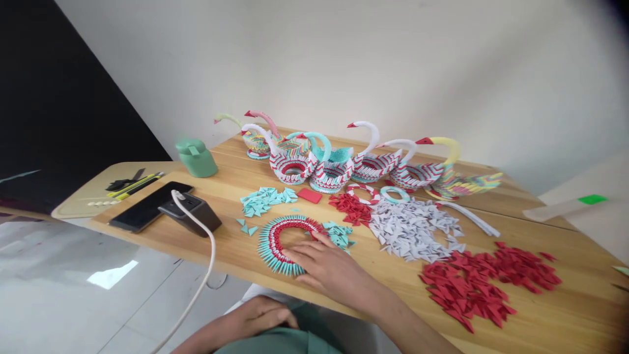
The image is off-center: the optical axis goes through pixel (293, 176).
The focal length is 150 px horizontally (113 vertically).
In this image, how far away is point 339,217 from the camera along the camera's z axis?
391 mm

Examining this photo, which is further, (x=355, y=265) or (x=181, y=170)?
(x=181, y=170)

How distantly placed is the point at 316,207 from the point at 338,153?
0.270 meters

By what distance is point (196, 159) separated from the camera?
400 mm

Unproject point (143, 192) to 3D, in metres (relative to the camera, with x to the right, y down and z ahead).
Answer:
(-0.392, 0.057, 0.402)

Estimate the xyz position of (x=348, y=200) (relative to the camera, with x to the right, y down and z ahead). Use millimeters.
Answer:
(149, 86, 417)

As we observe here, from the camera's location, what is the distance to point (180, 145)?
0.379m

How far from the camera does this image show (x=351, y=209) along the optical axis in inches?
15.99

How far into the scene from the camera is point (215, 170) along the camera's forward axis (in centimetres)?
48.3

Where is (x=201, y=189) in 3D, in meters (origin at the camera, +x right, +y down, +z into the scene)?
(-0.259, 0.049, 0.431)

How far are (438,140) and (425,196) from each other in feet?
0.721

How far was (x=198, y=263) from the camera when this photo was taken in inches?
11.41

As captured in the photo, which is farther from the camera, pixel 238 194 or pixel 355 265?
pixel 238 194

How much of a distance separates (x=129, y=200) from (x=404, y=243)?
2.192 ft

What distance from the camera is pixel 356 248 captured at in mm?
334

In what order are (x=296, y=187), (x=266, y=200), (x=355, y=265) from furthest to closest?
(x=296, y=187) > (x=266, y=200) > (x=355, y=265)

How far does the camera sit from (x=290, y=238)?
339 mm

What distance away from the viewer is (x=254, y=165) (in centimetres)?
53.7

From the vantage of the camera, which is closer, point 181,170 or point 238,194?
point 238,194

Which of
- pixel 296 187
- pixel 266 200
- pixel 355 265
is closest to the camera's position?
pixel 355 265

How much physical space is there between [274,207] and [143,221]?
291mm

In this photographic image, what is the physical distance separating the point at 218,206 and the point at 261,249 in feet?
0.576

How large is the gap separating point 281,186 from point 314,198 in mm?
106
